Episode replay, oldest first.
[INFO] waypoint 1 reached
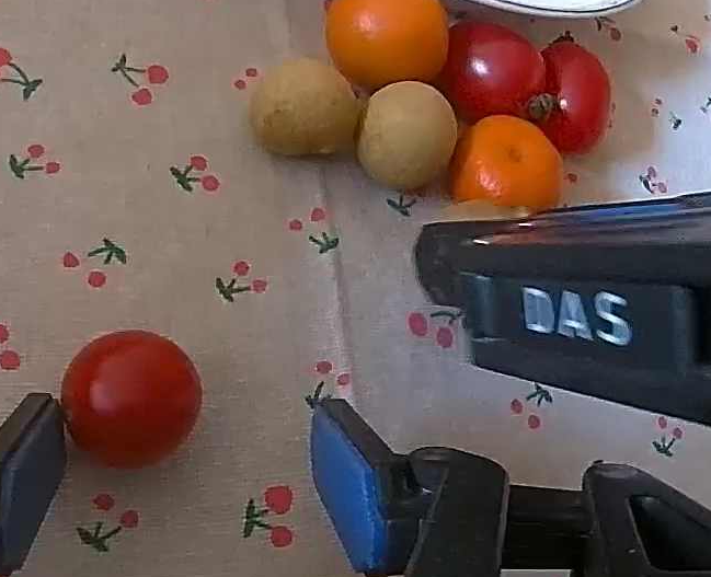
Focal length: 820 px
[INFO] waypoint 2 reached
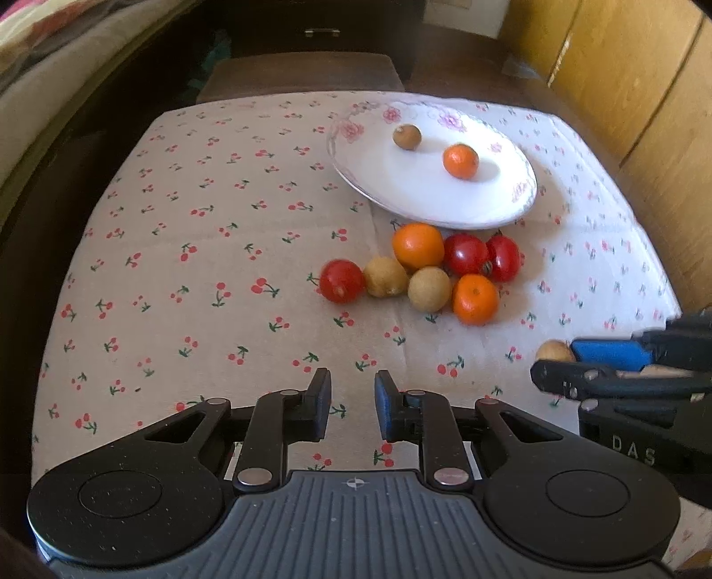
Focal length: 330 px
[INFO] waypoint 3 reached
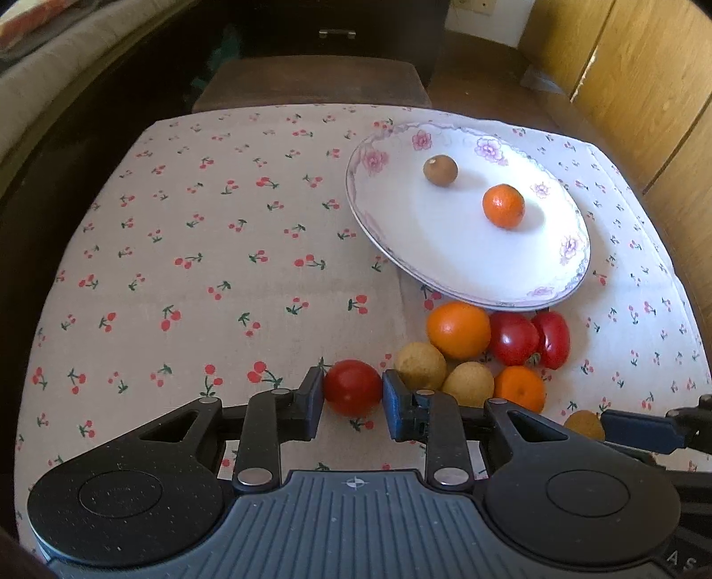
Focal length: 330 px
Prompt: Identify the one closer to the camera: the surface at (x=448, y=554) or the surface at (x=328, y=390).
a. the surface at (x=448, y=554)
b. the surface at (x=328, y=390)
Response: a

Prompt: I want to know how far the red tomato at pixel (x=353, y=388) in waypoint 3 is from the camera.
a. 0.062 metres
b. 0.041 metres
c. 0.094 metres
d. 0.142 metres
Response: d

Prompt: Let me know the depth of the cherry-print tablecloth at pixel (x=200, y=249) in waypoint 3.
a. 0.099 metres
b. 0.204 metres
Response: b

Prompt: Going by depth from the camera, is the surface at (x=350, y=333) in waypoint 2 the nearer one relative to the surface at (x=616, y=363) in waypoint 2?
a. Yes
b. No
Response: b

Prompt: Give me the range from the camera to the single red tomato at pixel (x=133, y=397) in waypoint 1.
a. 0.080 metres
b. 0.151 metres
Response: b

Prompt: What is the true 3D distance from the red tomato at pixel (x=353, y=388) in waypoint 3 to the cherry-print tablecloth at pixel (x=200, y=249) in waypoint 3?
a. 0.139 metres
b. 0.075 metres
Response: a

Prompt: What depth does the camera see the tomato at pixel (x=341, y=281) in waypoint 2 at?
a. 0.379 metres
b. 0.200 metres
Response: b

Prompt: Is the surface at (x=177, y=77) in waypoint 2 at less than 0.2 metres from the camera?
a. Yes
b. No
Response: b

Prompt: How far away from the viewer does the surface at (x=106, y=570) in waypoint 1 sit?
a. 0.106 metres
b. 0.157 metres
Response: b

